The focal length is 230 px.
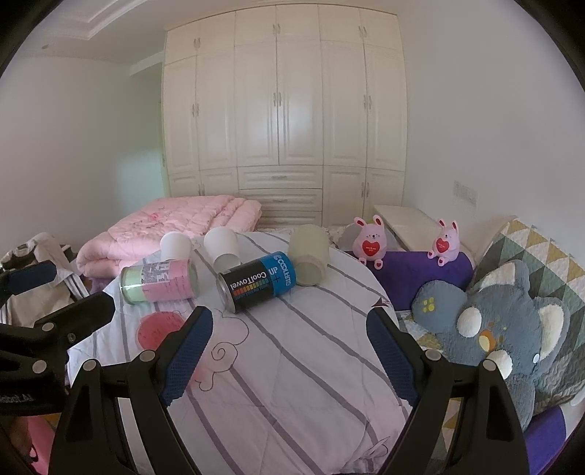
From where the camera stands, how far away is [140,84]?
209.5 centimetres

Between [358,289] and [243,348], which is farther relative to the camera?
[358,289]

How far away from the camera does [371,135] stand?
1.732m

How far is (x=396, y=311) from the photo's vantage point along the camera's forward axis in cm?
73.0

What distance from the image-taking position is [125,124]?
82.99 inches

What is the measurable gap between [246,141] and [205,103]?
59.1 cm

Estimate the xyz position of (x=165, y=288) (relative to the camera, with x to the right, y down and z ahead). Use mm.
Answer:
(-192, 60, 313)

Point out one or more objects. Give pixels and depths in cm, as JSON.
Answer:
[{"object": "white wardrobe", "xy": [285, 121], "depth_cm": 175.5}, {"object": "cup", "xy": [222, 248], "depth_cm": 39.8}]

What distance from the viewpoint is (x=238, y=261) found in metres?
0.406

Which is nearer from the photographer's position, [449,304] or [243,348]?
[243,348]

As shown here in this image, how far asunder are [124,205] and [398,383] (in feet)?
10.850

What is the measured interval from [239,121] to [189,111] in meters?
0.538

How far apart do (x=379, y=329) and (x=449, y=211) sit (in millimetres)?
1488

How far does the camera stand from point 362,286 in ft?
1.219

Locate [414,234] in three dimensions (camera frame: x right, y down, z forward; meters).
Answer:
(0.734, -0.097, 1.172)

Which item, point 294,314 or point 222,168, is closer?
point 294,314

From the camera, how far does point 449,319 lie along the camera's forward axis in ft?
1.785

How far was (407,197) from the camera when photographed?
1.812 m
